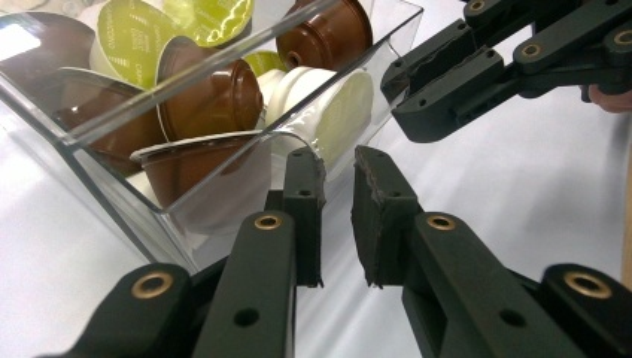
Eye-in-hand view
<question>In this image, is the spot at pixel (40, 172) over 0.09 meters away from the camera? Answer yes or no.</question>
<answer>Yes.</answer>
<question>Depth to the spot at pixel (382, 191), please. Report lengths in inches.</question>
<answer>Close to 3.1 inches.</answer>
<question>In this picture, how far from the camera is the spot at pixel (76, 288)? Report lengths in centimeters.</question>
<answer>Close to 16.4 centimeters.</answer>
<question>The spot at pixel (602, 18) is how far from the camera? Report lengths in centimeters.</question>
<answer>I'd say 9.5 centimeters.</answer>
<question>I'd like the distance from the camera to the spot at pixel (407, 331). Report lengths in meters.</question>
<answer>0.159 meters.</answer>
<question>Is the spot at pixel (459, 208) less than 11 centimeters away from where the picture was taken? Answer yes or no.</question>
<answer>No.</answer>
